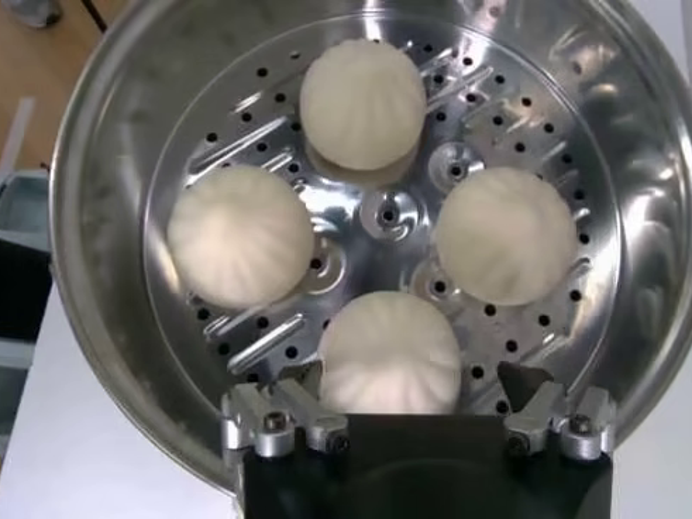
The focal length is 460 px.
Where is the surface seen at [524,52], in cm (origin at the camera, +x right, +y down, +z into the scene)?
(11.1, -12.8, 27.7)

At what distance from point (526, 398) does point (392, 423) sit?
0.059 metres

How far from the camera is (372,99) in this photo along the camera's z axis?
251 mm

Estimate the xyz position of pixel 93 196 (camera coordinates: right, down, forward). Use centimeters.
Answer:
(-11.8, -3.0, 22.9)

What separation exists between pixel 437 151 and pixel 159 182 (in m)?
0.165

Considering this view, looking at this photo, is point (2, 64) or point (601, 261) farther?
point (2, 64)

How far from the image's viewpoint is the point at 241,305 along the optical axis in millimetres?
250

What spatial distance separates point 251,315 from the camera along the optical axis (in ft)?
0.875

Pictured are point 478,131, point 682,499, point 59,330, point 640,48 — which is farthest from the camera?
point 59,330

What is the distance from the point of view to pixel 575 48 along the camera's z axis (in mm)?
243

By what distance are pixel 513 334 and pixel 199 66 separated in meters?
0.239

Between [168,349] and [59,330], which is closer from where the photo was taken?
[168,349]

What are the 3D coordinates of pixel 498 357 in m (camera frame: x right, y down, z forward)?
(0.084, 0.054, 0.248)

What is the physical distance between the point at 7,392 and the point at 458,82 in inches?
38.94

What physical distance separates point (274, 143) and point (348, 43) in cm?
7.4

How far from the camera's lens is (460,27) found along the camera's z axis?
292 mm

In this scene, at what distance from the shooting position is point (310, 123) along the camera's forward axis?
0.874 feet

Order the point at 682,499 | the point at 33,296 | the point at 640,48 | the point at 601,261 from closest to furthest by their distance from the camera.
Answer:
the point at 640,48, the point at 601,261, the point at 682,499, the point at 33,296

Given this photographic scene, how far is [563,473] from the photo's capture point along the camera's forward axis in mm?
135

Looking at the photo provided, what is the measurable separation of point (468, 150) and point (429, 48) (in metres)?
0.078

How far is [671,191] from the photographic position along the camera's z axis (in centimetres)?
20.1

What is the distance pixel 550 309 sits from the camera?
24.9 cm
